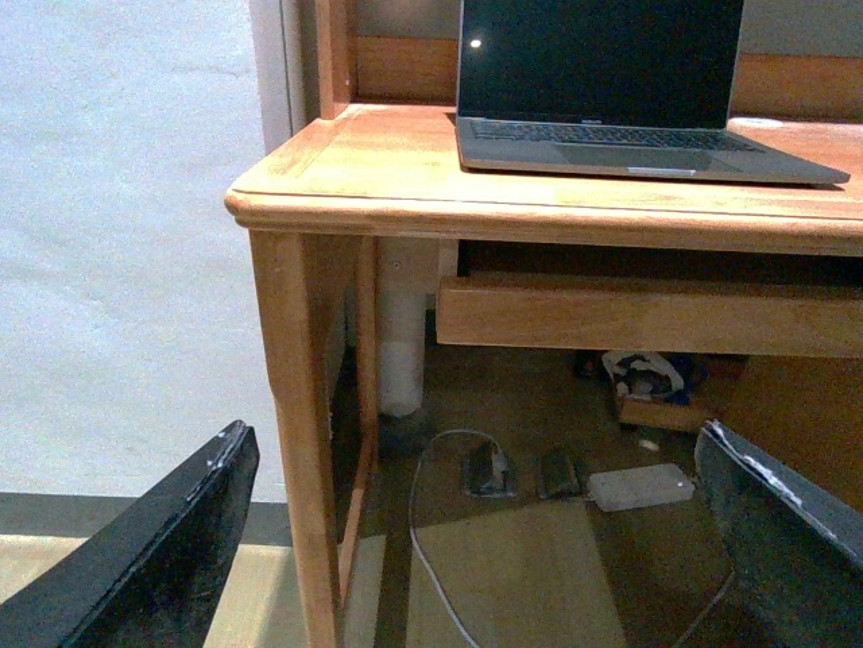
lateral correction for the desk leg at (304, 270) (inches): left 4
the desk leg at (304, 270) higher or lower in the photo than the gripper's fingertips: higher
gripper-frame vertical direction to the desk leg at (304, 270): down
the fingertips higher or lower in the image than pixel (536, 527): higher
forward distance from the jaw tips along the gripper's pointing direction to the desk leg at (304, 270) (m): 0.29
